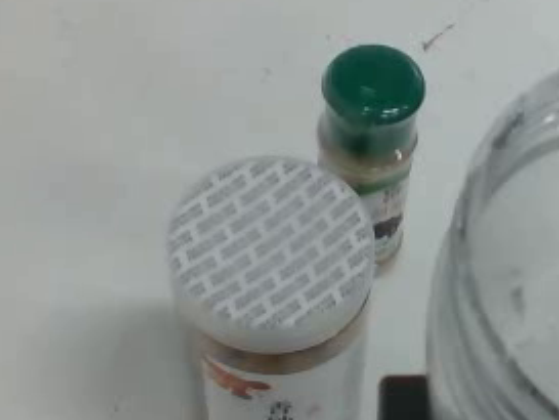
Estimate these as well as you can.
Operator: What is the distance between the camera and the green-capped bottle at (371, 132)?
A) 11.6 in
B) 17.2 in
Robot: B
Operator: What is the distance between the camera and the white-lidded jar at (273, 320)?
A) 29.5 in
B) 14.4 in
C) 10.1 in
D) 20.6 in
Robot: B
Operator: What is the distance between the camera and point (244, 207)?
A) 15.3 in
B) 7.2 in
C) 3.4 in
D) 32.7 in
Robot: A
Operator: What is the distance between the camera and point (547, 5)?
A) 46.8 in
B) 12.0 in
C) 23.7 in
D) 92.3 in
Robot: C
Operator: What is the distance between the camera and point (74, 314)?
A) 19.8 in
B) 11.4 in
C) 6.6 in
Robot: A
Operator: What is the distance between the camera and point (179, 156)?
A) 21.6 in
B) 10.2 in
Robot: A
